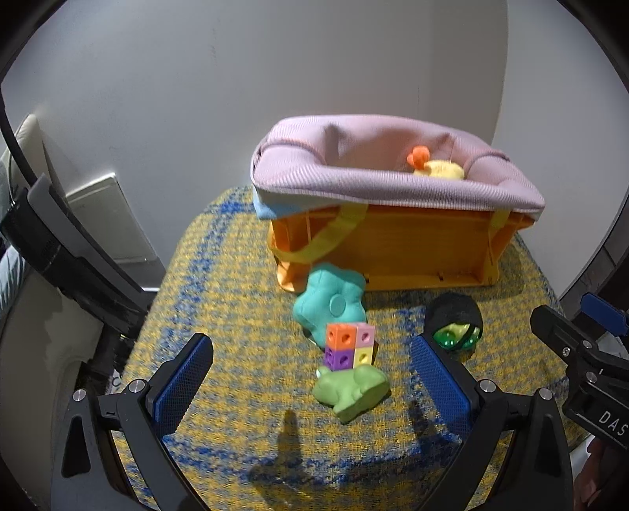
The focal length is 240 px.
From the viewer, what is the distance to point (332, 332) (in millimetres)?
197

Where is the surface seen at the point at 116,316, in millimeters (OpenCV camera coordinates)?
(-546, 137, 503)

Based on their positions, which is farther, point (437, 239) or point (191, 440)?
point (437, 239)

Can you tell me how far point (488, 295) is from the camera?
0.250 metres

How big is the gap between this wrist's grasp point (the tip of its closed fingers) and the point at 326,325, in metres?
0.081

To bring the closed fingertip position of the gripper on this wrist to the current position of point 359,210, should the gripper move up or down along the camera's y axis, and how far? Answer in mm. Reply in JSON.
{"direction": "up", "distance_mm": 78}

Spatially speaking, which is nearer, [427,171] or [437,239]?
[437,239]

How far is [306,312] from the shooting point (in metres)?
0.207

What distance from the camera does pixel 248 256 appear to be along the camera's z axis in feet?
1.014

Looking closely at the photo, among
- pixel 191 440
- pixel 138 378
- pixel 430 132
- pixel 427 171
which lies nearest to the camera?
pixel 191 440

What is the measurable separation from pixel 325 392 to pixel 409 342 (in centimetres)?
10.7

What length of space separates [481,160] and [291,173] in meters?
0.228

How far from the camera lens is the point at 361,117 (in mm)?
270

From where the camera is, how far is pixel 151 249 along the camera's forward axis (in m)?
0.631

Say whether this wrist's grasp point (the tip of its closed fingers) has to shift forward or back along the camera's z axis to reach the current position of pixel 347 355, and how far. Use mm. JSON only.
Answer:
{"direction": "forward", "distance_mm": 65}

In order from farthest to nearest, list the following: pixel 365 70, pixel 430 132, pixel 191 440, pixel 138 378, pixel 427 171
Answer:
1. pixel 365 70
2. pixel 430 132
3. pixel 427 171
4. pixel 138 378
5. pixel 191 440

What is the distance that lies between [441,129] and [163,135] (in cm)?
51.5

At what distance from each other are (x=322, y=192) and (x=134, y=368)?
0.268 meters

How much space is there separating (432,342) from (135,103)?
60.5cm

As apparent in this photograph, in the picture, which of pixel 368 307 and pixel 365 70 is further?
pixel 365 70

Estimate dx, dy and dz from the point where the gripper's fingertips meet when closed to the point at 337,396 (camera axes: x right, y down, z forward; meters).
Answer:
(0.020, 0.063, 0.033)

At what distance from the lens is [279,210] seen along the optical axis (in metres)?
0.177

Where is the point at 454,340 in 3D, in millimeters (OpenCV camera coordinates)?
(127, 66, 181)

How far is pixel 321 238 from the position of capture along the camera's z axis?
20.6cm

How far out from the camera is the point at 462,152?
0.238m

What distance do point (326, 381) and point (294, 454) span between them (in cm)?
7.4

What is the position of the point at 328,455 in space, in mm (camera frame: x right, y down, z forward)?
(14, 156, 155)
